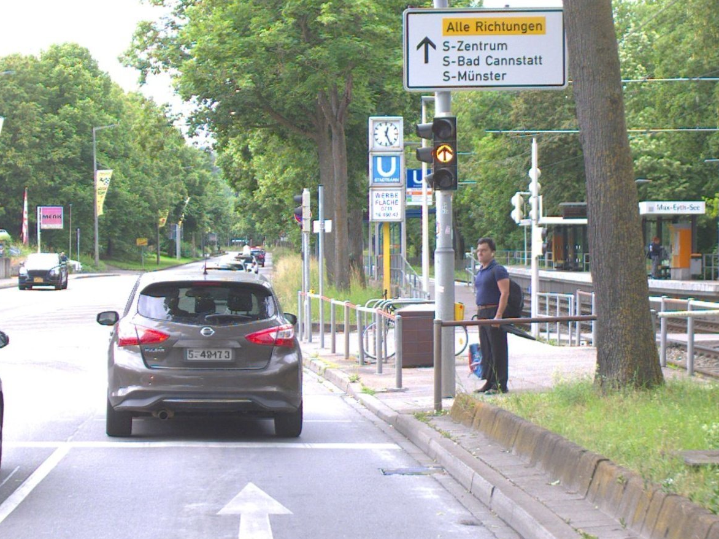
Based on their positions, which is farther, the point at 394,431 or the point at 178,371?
the point at 394,431

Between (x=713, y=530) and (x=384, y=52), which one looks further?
(x=384, y=52)

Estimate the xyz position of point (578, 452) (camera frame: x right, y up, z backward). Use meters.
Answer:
(1.42, -1.18, -13.66)

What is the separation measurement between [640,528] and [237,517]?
305 cm

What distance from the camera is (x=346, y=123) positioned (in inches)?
2416

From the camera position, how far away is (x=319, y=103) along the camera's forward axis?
61216mm

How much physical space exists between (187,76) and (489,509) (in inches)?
1788

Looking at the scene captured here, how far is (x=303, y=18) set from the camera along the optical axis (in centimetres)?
4831

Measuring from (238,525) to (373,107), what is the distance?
152 feet

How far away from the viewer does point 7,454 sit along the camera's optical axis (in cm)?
1511

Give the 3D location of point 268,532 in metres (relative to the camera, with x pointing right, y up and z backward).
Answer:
(-0.53, -1.51, -12.15)

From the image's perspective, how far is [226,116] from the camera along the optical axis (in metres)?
59.9

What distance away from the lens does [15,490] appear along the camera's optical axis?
14555 mm

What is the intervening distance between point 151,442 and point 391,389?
7469 mm

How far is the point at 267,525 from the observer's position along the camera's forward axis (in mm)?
12469

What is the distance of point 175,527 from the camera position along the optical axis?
487 inches

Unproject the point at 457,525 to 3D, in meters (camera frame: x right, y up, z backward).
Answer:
(0.59, -1.53, -12.61)

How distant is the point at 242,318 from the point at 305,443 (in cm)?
131

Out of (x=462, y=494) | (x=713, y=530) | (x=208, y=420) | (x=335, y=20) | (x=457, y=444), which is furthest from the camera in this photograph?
(x=335, y=20)

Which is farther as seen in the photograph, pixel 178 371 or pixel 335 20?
pixel 335 20

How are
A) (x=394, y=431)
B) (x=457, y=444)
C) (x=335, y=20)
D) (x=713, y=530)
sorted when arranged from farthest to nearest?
1. (x=335, y=20)
2. (x=394, y=431)
3. (x=457, y=444)
4. (x=713, y=530)

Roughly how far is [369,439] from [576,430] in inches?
168

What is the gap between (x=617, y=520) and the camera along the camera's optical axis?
460 inches
